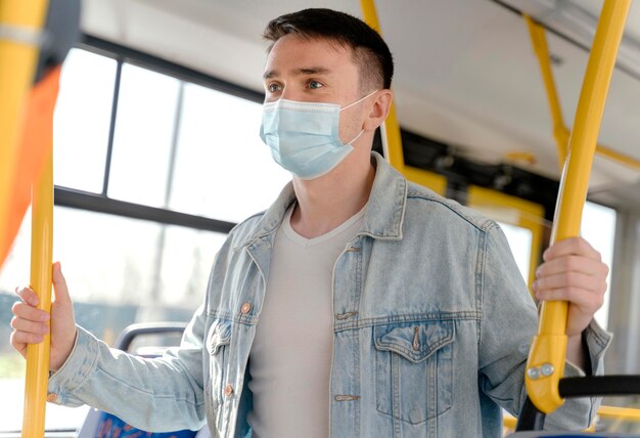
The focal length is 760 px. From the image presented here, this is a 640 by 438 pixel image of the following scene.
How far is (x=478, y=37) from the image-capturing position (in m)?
3.61

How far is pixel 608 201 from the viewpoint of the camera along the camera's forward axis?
605 centimetres

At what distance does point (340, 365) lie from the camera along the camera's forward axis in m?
1.49

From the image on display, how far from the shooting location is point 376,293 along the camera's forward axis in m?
1.53

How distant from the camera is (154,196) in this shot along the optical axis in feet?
12.2

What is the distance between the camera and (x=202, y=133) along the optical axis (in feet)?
13.1

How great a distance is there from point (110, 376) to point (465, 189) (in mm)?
4228

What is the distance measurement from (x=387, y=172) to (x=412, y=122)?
3.22m

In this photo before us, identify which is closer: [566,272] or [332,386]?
[566,272]

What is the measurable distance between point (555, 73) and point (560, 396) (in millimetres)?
3201

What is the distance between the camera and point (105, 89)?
3539mm

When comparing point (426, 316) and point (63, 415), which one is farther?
point (63, 415)

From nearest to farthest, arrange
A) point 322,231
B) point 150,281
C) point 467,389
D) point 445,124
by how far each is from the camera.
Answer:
point 467,389, point 322,231, point 150,281, point 445,124

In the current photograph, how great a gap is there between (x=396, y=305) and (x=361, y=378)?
0.16m

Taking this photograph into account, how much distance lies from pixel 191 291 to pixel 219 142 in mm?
804

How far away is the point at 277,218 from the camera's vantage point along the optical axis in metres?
1.79

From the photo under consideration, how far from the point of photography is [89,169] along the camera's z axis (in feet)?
11.3

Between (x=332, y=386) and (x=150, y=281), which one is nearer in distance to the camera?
(x=332, y=386)

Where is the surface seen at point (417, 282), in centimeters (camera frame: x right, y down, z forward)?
(20, 13, 152)

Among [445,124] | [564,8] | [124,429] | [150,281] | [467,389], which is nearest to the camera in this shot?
[467,389]

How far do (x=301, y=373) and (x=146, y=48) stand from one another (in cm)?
256

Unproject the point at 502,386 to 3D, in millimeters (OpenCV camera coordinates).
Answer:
(342, 313, 1420)

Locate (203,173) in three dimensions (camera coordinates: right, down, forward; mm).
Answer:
(-612, -240, 3998)
